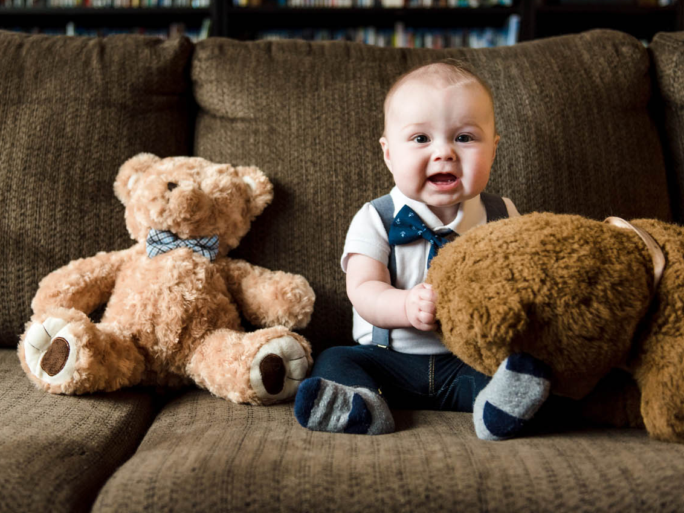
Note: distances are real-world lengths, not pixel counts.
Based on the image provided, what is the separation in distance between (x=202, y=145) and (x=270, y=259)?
27 centimetres

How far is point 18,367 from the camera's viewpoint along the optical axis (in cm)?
106

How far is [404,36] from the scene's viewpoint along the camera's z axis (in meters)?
2.69

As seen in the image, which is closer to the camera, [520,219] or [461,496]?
[461,496]

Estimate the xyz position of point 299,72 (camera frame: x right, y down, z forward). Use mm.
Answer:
(-82, -350, 1264)

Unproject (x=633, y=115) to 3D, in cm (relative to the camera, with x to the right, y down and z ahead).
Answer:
(55, -27, 129)

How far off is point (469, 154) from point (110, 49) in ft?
2.44

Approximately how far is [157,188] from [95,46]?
16.5 inches

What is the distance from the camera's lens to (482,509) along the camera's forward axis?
2.10ft

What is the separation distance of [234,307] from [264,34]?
6.21 ft

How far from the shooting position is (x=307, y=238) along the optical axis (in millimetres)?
1173

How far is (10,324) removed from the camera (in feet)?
3.74

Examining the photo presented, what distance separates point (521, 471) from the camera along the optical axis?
2.25 feet

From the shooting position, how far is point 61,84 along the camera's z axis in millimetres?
1210

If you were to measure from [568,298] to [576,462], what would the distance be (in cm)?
17

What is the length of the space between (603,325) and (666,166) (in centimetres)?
73

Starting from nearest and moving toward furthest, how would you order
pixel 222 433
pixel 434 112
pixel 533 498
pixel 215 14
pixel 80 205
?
1. pixel 533 498
2. pixel 222 433
3. pixel 434 112
4. pixel 80 205
5. pixel 215 14

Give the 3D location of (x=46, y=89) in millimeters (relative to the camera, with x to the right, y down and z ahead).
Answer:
(-548, -309, 1205)

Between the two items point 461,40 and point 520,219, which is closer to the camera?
point 520,219

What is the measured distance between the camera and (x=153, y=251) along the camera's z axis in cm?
107

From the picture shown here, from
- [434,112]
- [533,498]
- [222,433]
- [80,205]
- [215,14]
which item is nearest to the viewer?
[533,498]

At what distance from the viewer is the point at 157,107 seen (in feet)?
4.14

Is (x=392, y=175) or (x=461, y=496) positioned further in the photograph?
(x=392, y=175)
